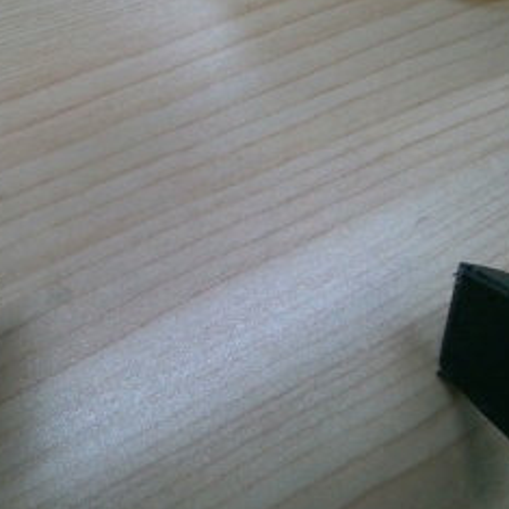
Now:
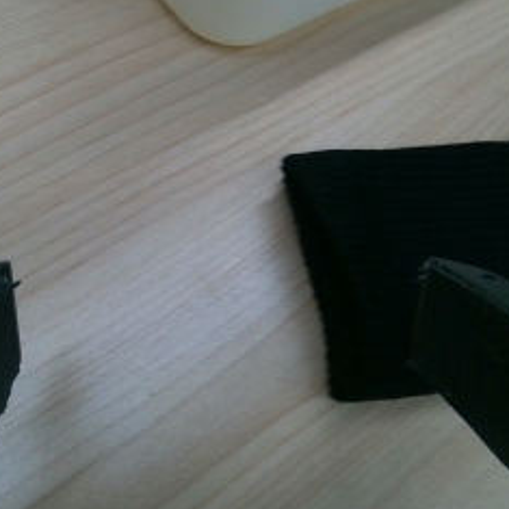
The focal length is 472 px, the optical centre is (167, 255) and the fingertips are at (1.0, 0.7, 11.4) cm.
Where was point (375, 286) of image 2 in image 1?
out of view
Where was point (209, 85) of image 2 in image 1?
[458, 39]
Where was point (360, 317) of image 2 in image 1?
out of view
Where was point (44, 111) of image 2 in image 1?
[262, 54]
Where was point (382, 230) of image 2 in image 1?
out of view
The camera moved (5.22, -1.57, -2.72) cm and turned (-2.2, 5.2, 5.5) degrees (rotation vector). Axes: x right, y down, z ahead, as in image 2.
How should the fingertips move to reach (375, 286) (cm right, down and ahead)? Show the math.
Same point in image 1: out of view, so can't triangulate
Depth ≈ 13.3 cm
Right of the camera = (x - centre x) × depth / focal length = (375 - 167) × 13.3 / 472 = 5.9 cm
Down from the camera = (y - centre y) × depth / focal length = (286 - 255) × 13.3 / 472 = 0.9 cm
From the fingertips = (right, down, depth) - fingertips = (5.9, 0.9, 13.3) - (1.0, 0.7, 11.4) = (4.9, 0.2, 1.9) cm
Between the fingers? no
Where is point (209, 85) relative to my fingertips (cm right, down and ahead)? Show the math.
Same point in image 1: (458, 39)
Lens distortion: small
With the camera's turn undone = (458, 39) rotated by (2.2, -5.2, -5.5) degrees = (385, 3)
Shift in x = 385 - 209 = 176 px
Pixels from centre = 385 - 167 = 218 px
Depth = (focal length × move right - pixels from centre × move ahead) / shift = (472 × 5.22 - 218 × (-2.72)) / 176 = (2463.84 - (-592.96)) / 176 = 3056.8 / 176 = 17.4 cm
Right of the camera = (x - centre x) × depth / focal length = (209 - 167) × 17.4 / 472 = 1.5 cm
Down from the camera = (y - centre y) × depth / focal length = (85 - 255) × 17.4 / 472 = -6.3 cm
From the fingertips = (right, down, depth) - fingertips = (1.5, -6.3, 17.4) - (1.0, 0.7, 11.4) = (0.5, -7.0, 6.0) cm
Between the fingers? no
